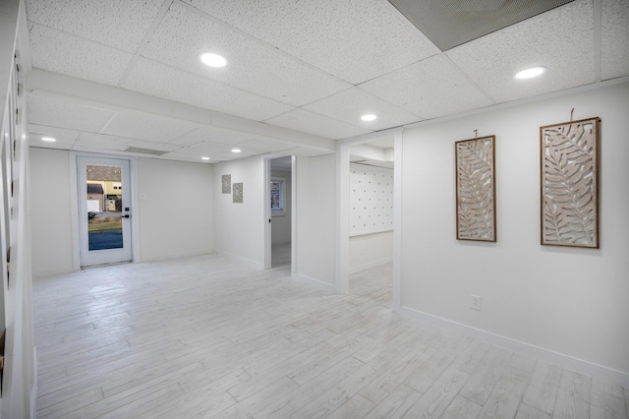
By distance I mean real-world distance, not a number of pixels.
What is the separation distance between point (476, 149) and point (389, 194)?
3.39m

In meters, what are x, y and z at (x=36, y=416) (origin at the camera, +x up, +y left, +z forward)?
(-1.30, 1.75, 1.78)

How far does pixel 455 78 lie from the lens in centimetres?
204

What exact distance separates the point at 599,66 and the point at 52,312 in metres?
5.60

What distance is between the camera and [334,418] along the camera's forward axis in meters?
1.78

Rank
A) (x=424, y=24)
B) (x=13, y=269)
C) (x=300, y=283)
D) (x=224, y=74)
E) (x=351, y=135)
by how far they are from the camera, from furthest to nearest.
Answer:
1. (x=300, y=283)
2. (x=351, y=135)
3. (x=224, y=74)
4. (x=424, y=24)
5. (x=13, y=269)

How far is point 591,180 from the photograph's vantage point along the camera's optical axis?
2178 millimetres

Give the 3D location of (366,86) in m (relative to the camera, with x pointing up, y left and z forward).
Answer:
(0.95, -0.40, 2.17)

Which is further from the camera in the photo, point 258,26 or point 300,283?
point 300,283

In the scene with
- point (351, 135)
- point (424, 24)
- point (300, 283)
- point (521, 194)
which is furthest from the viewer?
point (300, 283)

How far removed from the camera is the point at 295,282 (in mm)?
4637

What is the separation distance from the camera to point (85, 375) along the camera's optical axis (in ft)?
7.20

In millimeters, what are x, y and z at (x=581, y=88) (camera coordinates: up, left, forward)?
(945, -2078, 2201)

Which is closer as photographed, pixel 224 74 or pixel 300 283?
pixel 224 74

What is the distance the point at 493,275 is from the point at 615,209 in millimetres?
1019

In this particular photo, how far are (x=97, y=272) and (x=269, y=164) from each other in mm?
3616

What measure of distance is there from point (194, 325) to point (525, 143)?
12.2 ft

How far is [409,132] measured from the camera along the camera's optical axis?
3281mm

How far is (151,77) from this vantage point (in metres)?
2.05

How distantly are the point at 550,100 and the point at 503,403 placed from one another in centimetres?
238

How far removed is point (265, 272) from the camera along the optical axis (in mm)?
5234

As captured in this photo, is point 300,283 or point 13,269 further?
point 300,283

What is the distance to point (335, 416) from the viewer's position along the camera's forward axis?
1793 mm
